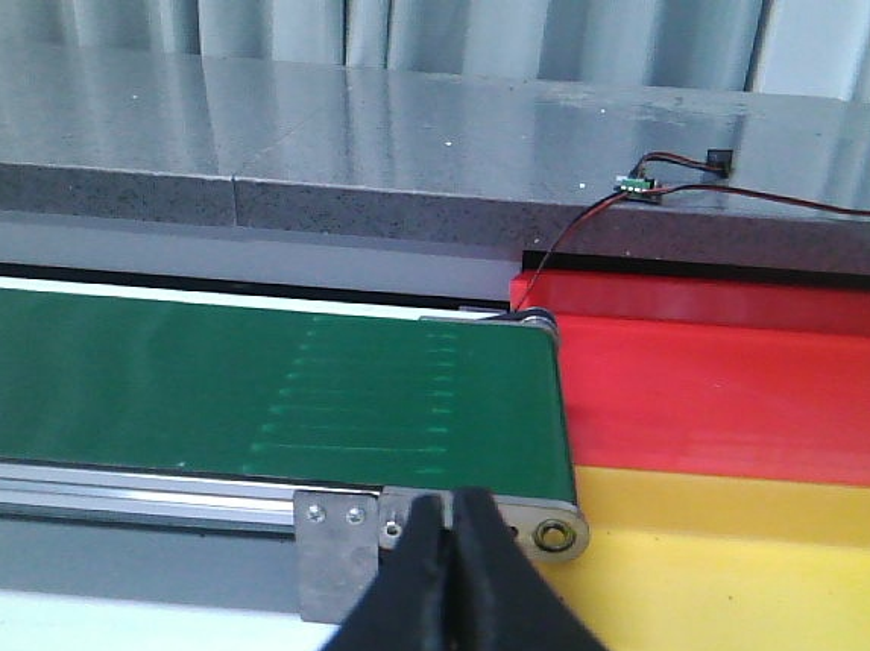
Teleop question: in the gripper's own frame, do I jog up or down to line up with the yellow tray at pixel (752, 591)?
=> You'd move down.
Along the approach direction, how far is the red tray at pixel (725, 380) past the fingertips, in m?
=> Approximately 0.374 m.
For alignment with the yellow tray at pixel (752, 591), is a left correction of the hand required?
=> No.
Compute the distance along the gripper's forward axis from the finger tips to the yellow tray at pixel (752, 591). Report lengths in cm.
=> Around 18.4 cm to go.
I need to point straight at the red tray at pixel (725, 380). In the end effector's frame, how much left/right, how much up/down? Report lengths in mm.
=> You'd move 185 mm right and 129 mm down.
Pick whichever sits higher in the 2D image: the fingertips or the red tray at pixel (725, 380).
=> The red tray at pixel (725, 380) is higher in the 2D image.
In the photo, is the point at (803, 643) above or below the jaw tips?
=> In the photo, the point at (803, 643) is below the jaw tips.
